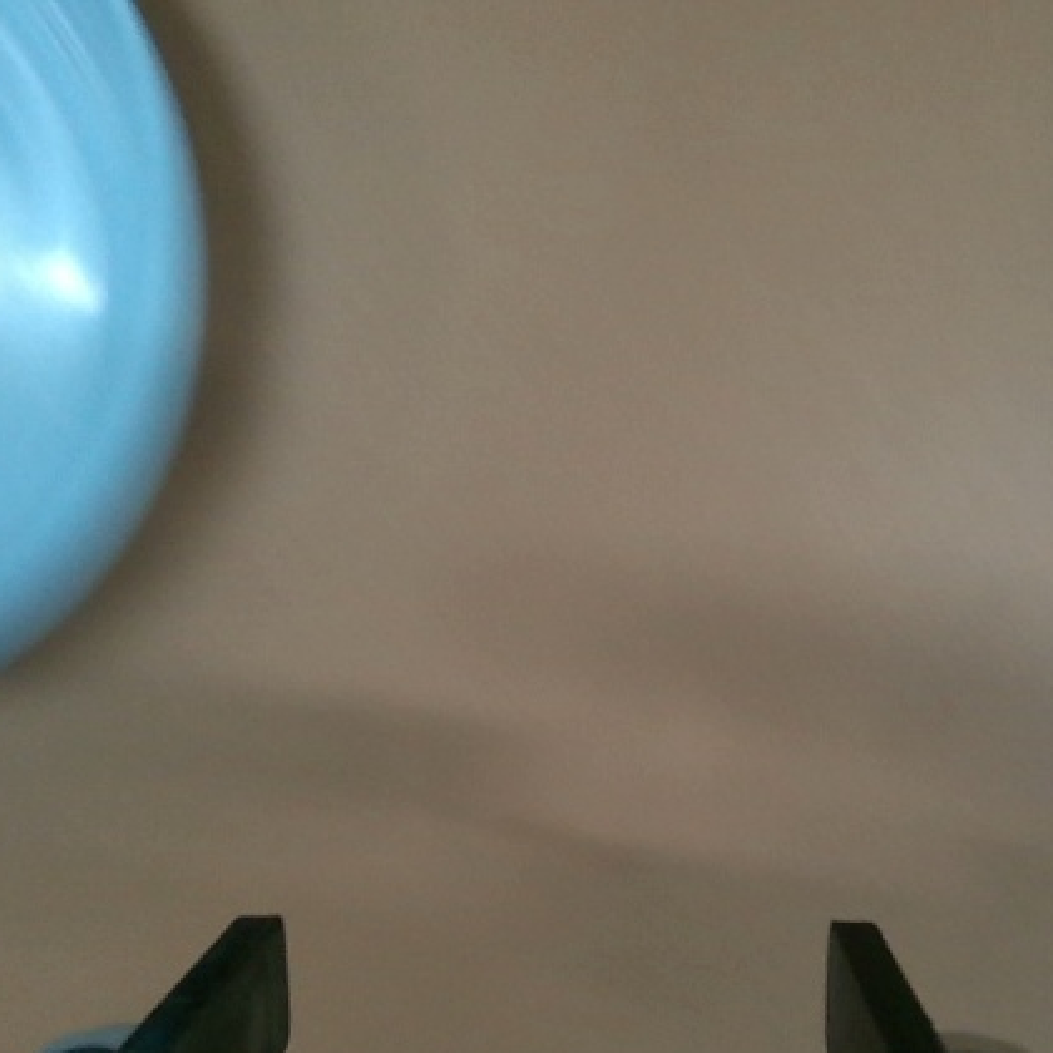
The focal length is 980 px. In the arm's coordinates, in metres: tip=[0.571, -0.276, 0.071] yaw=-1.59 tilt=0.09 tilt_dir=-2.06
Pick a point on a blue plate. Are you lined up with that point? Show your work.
Blue plate: at (3, 231)
Spot straight below the gripper: (550, 821)
Gap right in the image ≈ -0.112 m
Gap up in the image ≈ 0.139 m
Image right, in the arm's axes = (cos(yaw), sin(yaw)) = (cos(-1.59), sin(-1.59)) = (-0.019, -1.000)
Image up, in the arm's axes = (-sin(yaw), cos(yaw)) = (1.000, -0.019)
Move = gap right * image right + gap up * image up = -0.112 * (-0.019, -1.000) + 0.139 * (1.000, -0.019) = (0.141, 0.109) m
Target = tip + move = (0.571, -0.276) + (0.141, 0.109) = (0.712, -0.167) m
Distance to move = sqrt(0.141^2 + 0.109^2) = 0.178 m
Lined up (within 0.02 m)? 0.178 >= 0.02, so no
